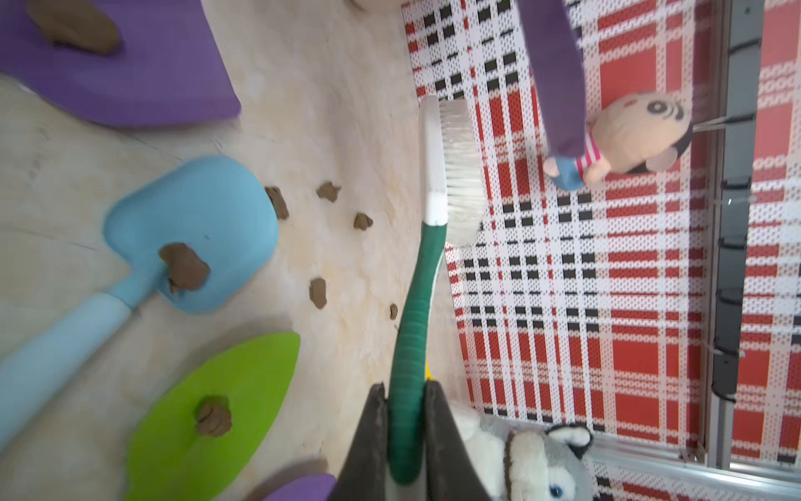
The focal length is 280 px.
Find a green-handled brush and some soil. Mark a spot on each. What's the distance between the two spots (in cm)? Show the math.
Green-handled brush: at (433, 183), depth ≈ 12.2 cm
Soil: at (319, 292), depth ≈ 25.8 cm
Offset in the image plane ≈ 11.1 cm
Depth offset = 25.8 − 12.2 = 13.6 cm
Total distance = √(offset in the image plane² + depth offset²) = √(11.1² + 13.6²) = 17.6 cm
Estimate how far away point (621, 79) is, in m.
0.451
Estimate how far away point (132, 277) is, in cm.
13.7
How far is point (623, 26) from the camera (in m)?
0.432
